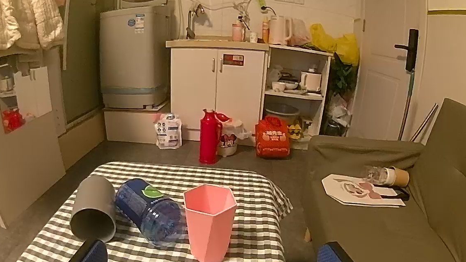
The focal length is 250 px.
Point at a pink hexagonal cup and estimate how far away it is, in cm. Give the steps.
Position in the image: (208, 202)
Edge pixels: (187, 225), (233, 221)
Apparent span = √((233 - 187)² + (225 - 221)²) = 46 px
Real span ≈ 5.6 cm
Depth = focal length · real span / apparent span = 250 · 5.6 / 46 = 30.4 cm
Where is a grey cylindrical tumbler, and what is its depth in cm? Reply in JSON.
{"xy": [94, 221], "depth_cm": 37.7}
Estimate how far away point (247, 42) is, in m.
1.717
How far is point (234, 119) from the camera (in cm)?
186.6
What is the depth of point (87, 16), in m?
1.456
